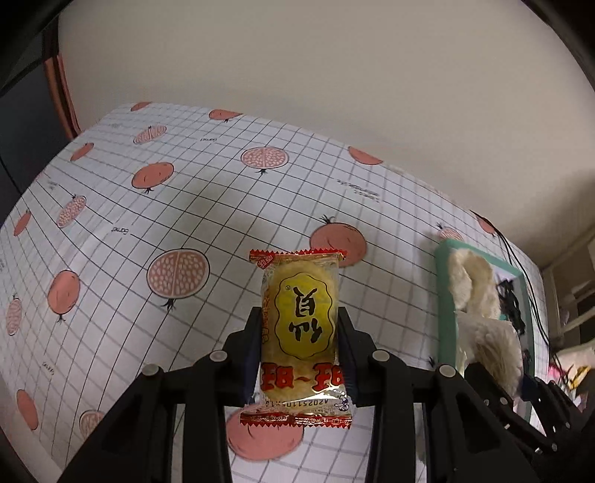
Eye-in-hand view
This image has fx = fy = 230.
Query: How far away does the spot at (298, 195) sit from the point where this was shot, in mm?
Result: 294 mm
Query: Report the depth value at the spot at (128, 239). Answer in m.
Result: 0.225 m
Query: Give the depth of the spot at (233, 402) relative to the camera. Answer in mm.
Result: 63 mm
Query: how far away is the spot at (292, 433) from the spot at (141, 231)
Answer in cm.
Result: 27.5 cm
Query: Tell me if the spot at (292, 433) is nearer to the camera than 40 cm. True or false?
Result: true
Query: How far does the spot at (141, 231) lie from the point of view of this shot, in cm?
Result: 23.4 cm
